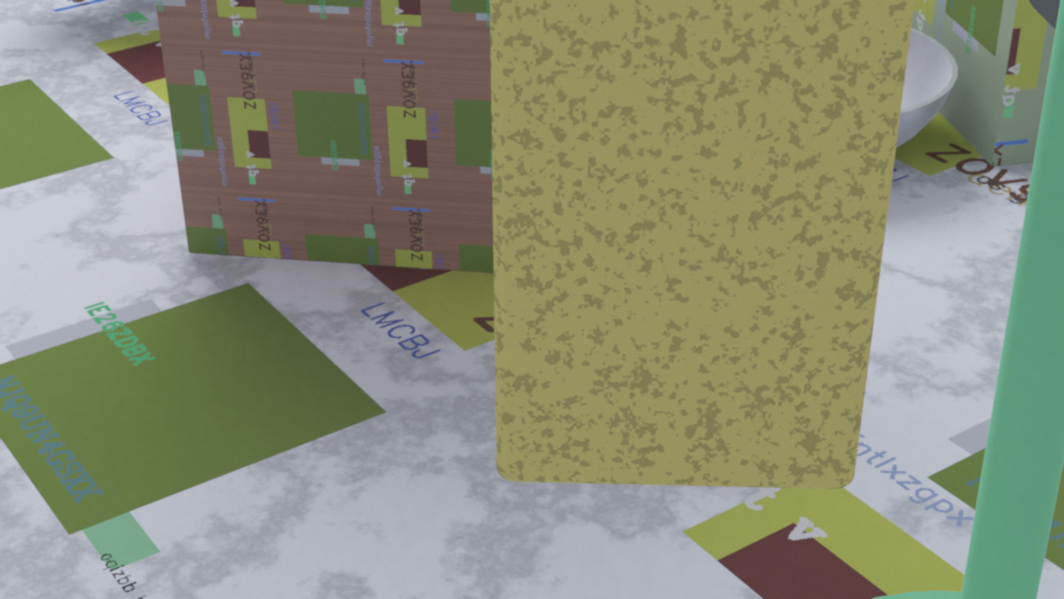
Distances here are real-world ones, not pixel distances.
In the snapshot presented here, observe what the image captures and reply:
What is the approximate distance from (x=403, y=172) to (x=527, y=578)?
242 mm

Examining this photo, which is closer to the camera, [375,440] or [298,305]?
[375,440]

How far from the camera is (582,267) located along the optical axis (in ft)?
0.988

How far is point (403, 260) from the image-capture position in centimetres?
81.4

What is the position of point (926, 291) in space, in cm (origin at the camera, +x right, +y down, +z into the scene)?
(18.8, -0.4, 79.4)

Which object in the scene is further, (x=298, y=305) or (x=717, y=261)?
(x=298, y=305)

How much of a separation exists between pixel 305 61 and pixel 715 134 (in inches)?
19.86

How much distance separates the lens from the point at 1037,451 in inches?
18.37

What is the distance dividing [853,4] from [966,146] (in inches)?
26.80

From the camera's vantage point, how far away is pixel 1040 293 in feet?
1.451

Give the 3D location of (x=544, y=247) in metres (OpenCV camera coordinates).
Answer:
(0.002, -0.009, 0.299)

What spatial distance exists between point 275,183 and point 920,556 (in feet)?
1.166

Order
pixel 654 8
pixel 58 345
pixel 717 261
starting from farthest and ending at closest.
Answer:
pixel 58 345 > pixel 717 261 > pixel 654 8

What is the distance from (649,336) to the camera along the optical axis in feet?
1.012

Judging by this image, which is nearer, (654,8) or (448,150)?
(654,8)

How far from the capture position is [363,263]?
818mm

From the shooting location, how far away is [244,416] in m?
0.711

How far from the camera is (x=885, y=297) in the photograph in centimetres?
78.9

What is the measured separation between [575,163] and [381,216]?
0.519m

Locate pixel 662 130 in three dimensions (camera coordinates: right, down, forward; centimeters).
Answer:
(2.2, -2.9, 28.6)

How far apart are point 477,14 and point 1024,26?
12.02 inches

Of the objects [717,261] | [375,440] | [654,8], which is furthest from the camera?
[375,440]

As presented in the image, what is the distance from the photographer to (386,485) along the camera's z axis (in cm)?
66.9
